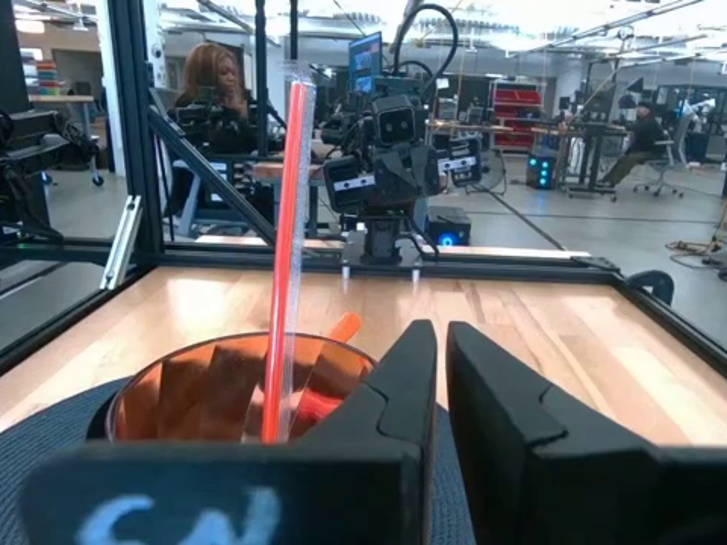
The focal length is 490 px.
Relative to the spot at (303, 179), the spot at (152, 283) is further back by 20.0 in.
The range from the camera to the spot at (623, 436) is 2.3 in.
From the look of it, the spot at (586, 153) is 185.7 in from the camera.
The depth of the spot at (182, 362) is 7.8 in.
In camera coordinates, the spot at (653, 379) has a depth of 20.2 in.
The spot at (679, 109) has a depth from the camera of 182.4 in.
The spot at (679, 109) and the spot at (182, 362) sit about 223.3 in from each other.
